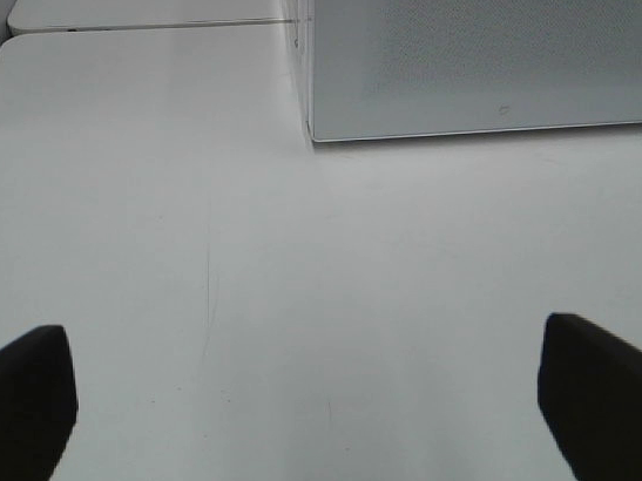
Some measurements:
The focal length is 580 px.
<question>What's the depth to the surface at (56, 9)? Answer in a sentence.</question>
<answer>The surface at (56, 9) appears at a camera distance of 0.661 m.</answer>
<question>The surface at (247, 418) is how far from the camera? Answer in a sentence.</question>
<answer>Looking through the camera, the surface at (247, 418) is about 0.365 m away.</answer>
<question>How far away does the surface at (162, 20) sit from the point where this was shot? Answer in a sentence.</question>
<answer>Measured from the camera, the surface at (162, 20) is 0.645 m away.</answer>
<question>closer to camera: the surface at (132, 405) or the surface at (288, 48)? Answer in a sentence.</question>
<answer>Of the surface at (132, 405) and the surface at (288, 48), the one in front from the camera's view is the surface at (132, 405).</answer>
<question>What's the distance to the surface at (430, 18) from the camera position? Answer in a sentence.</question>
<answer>Relative to the camera, the surface at (430, 18) sits at a depth of 0.408 m.</answer>
